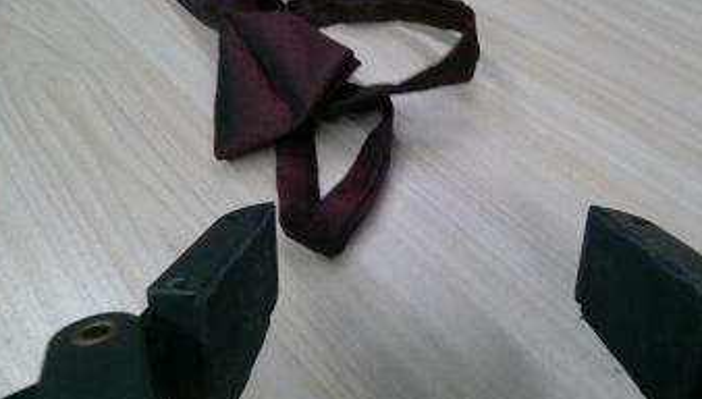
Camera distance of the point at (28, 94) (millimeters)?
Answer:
194 millimeters.
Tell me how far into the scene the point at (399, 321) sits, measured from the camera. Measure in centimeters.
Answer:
13.1 centimeters.
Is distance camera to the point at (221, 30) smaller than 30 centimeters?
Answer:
Yep.
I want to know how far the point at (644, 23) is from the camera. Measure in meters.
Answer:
0.181 meters.
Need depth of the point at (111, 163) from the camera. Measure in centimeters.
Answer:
17.1 centimeters.
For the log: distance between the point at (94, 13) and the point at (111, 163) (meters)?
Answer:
0.093 meters.
